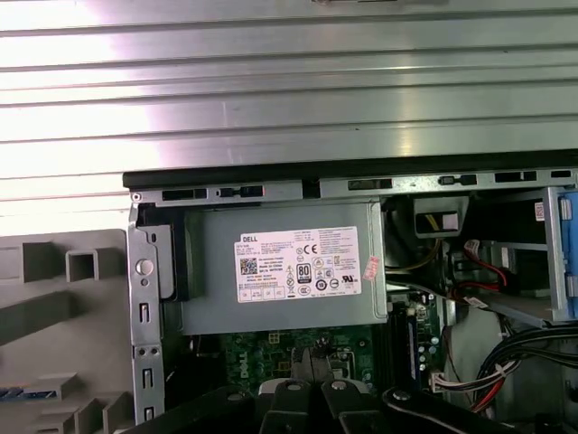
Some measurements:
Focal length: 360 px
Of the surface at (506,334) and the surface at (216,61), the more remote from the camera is the surface at (216,61).
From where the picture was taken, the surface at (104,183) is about 37.9 cm away.
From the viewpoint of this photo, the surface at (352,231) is 22.5 cm away.
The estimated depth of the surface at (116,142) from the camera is 38.1 cm.
